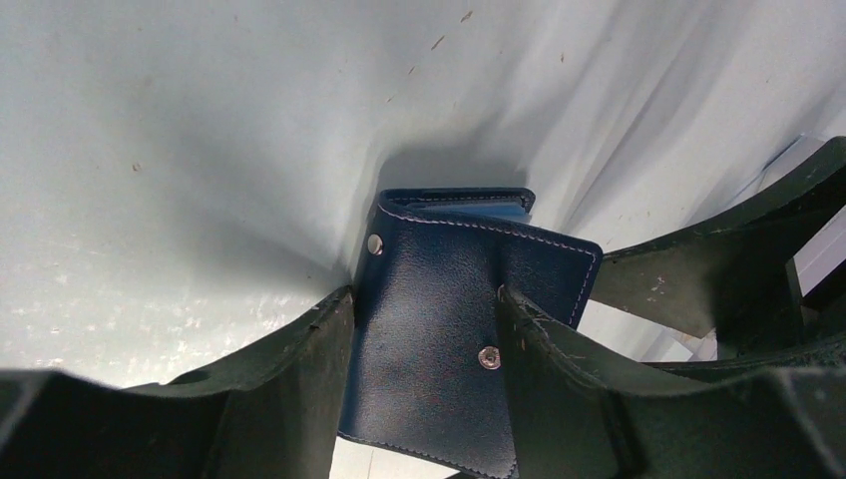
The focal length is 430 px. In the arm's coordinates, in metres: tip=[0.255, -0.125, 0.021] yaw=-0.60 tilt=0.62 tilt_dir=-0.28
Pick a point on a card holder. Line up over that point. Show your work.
Card holder: pixel (445, 251)
Going straight down, the gripper lands at: (421, 295)
Error right in the image: about 0.008 m
Error up in the image: about 0.018 m
Image right, in the arm's axes = (cos(yaw), sin(yaw)) = (cos(-0.60), sin(-0.60)) = (0.825, -0.565)
Image up, in the arm's axes = (-sin(yaw), cos(yaw)) = (0.565, 0.825)
Move = error right * image right + error up * image up = 0.008 * (0.825, -0.565) + 0.018 * (0.565, 0.825) = (0.017, 0.010) m
New position = tip + move = (0.255, -0.125) + (0.017, 0.010) = (0.272, -0.115) m
Distance to move = sqrt(0.017^2 + 0.010^2) = 0.01972 m
Lined up before the move (within 0.02 m)? 0.01972 < 0.02, so yes
